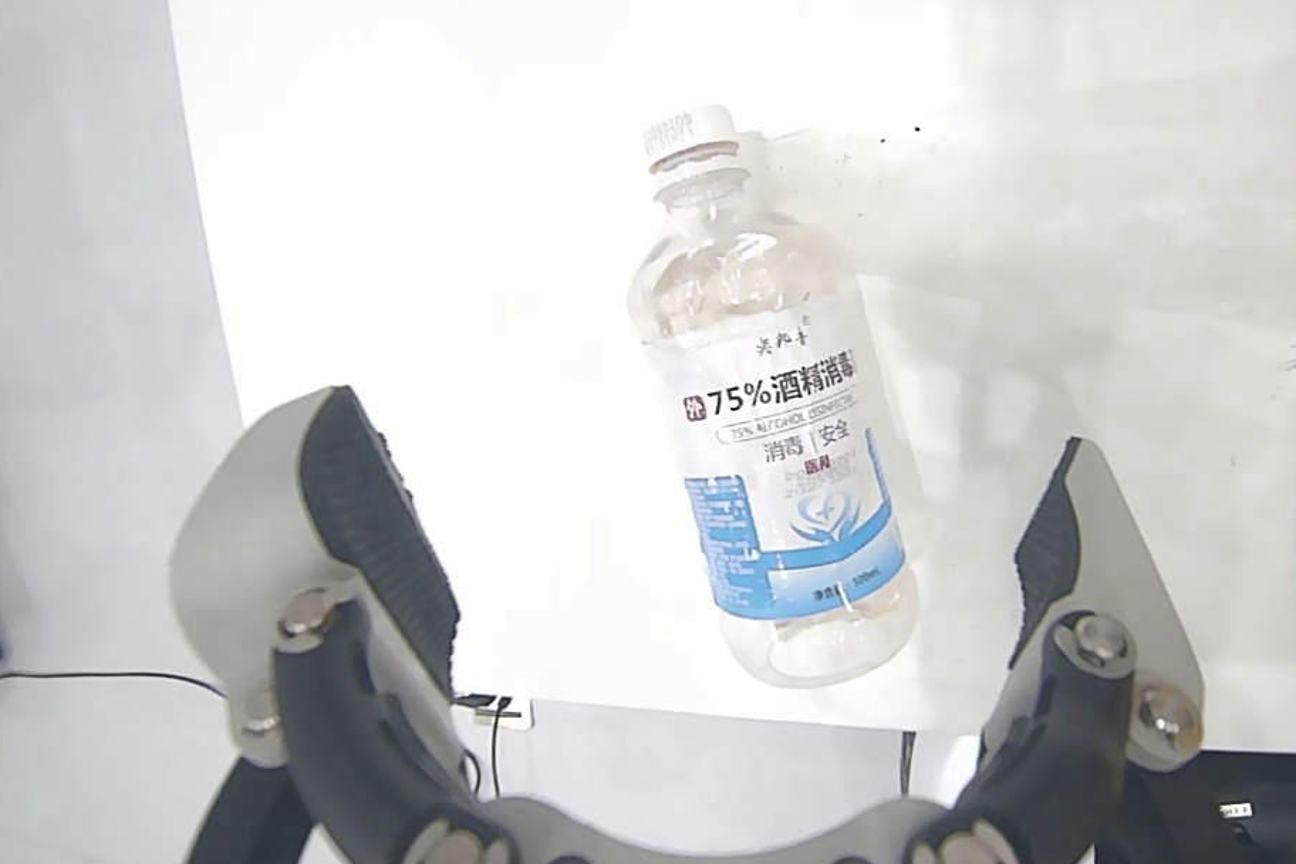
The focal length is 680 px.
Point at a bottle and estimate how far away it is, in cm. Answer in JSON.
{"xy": [751, 319], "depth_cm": 18.6}
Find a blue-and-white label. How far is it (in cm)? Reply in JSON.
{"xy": [776, 412], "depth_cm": 18.8}
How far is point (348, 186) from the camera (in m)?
0.273
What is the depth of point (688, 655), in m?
0.287
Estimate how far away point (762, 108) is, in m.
0.234
